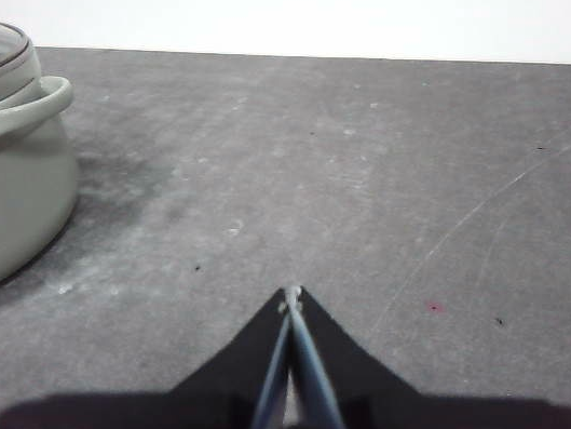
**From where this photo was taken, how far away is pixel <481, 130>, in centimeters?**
50.8 centimeters

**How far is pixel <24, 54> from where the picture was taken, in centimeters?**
31.5 centimeters

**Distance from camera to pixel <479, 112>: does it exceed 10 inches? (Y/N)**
Y

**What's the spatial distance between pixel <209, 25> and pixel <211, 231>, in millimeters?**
525 millimeters

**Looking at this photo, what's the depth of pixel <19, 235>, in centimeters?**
31.3 centimeters

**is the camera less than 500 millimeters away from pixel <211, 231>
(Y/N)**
Y

